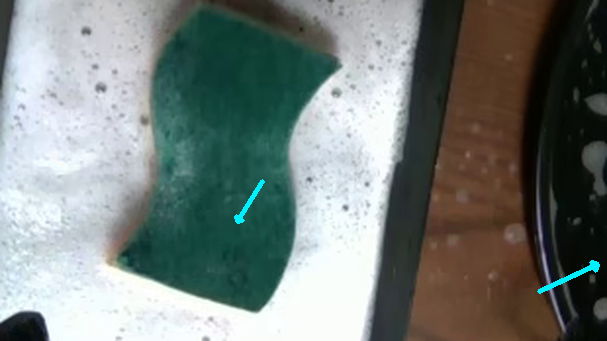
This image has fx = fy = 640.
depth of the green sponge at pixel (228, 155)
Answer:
260 mm
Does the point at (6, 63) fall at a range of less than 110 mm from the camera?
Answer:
no
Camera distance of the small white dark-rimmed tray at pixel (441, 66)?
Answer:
293 mm
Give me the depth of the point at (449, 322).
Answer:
326 mm
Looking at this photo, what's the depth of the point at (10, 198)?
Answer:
259 mm
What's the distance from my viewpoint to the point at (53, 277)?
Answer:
268 mm
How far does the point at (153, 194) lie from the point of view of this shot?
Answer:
260 mm
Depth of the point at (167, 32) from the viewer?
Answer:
265 mm
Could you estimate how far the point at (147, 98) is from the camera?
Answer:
266 mm
